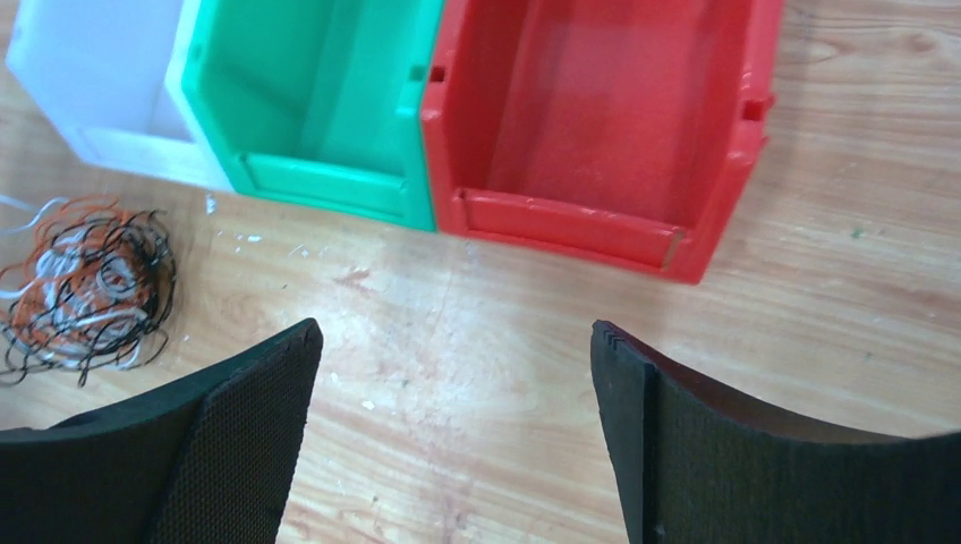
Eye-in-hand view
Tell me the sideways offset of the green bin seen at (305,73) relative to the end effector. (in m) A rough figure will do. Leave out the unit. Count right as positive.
-0.09
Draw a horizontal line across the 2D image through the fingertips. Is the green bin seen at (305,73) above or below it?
above
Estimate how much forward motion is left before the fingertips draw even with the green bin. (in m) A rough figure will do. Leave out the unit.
0.19
